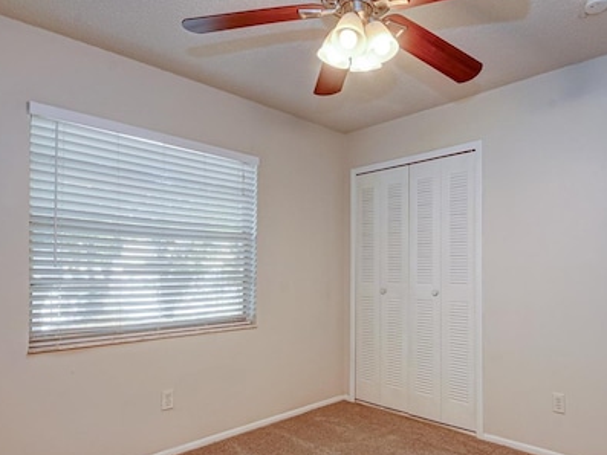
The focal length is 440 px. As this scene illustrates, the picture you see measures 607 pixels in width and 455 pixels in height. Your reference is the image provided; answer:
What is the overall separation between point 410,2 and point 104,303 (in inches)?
89.7

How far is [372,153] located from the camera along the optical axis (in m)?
3.85

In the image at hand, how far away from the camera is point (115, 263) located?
2.77 m

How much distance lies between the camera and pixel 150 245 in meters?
2.91

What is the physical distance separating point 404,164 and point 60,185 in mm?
2337

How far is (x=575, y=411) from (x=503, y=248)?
1.11 m

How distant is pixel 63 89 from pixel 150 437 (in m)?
2.08

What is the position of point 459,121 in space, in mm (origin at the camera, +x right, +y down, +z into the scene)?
(1165, -784, 3183)

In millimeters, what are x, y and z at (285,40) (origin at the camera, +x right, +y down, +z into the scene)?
(-80, -1017, 2540)

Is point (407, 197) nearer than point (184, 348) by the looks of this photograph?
No

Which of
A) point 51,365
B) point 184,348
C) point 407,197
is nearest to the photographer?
point 51,365

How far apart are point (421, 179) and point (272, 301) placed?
151 centimetres

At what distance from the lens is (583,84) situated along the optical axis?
252cm

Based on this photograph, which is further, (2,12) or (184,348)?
(184,348)

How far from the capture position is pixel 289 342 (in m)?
3.52

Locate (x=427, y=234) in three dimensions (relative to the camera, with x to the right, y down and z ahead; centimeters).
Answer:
(98, 6, 333)

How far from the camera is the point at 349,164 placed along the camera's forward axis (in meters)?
4.06

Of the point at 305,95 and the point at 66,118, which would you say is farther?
the point at 305,95

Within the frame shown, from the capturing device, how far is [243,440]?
118 inches

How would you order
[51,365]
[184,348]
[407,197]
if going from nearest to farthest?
[51,365] → [184,348] → [407,197]

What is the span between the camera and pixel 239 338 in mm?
3234

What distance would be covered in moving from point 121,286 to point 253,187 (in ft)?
3.77

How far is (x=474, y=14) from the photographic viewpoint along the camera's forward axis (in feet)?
7.06
